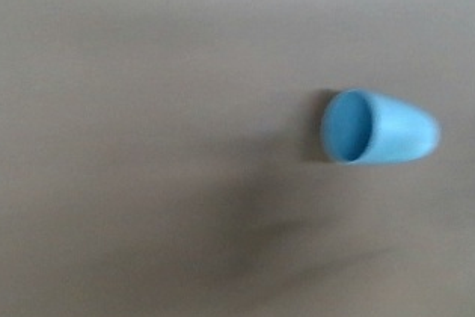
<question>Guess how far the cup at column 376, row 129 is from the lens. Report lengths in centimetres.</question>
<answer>about 58.1 centimetres</answer>
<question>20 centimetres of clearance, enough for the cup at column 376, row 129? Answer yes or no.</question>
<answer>yes</answer>
